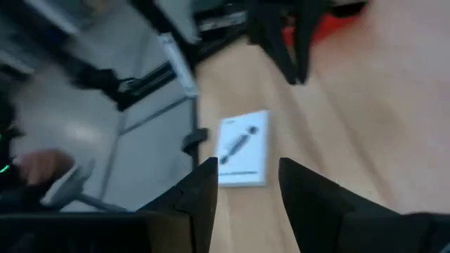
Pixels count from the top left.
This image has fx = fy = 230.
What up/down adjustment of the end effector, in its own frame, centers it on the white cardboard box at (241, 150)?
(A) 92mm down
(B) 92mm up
(A) 92mm down
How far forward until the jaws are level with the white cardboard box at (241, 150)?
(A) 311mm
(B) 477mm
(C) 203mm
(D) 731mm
(C) 203mm
